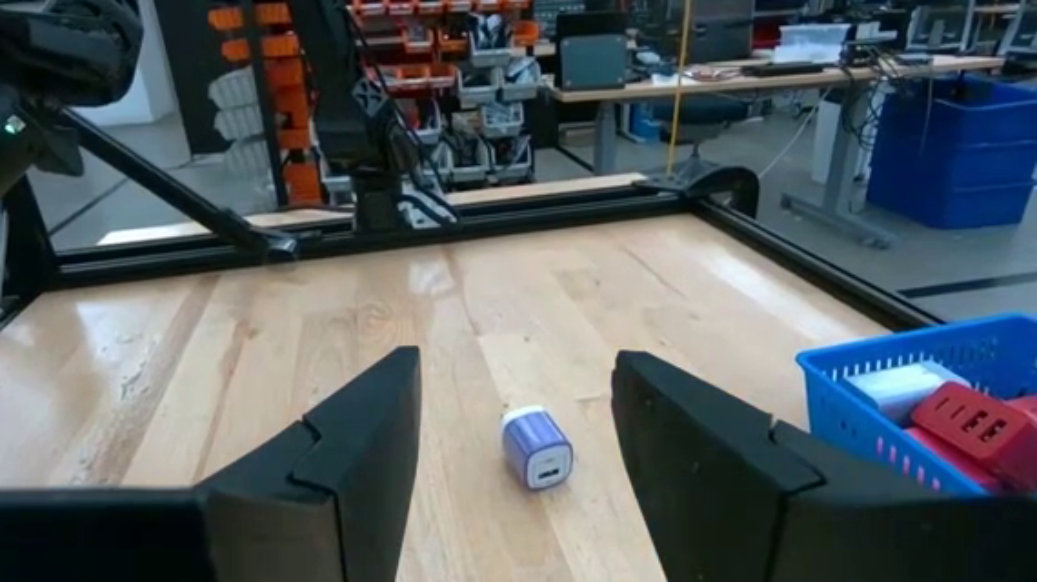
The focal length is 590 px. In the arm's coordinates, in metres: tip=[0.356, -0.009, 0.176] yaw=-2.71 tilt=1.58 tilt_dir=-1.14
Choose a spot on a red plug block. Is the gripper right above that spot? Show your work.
Red plug block: pixel (986, 428)
Going straight down, the gripper lands: below the image
Offset right in the image: about 0.212 m
Offset up in the image: about 0.121 m
Image right, in the arm's axes = (cos(yaw), sin(yaw)) = (cos(-2.71), sin(-2.71)) = (-0.908, -0.418)
Image up, in the arm's axes = (-sin(yaw), cos(yaw)) = (0.418, -0.908)
Move = offset right * image right + offset up * image up = 0.212 * (-0.908, -0.418) + 0.121 * (0.418, -0.908) = (-0.142, -0.198) m
New position = tip + move = (0.356, -0.009) + (-0.142, -0.198) = (0.214, -0.207) m
Distance to move = sqrt((-0.142)^2 + (-0.198)^2) = 0.244 m
Lined up (within 0.02 m)? 0.244 >= 0.02, so no
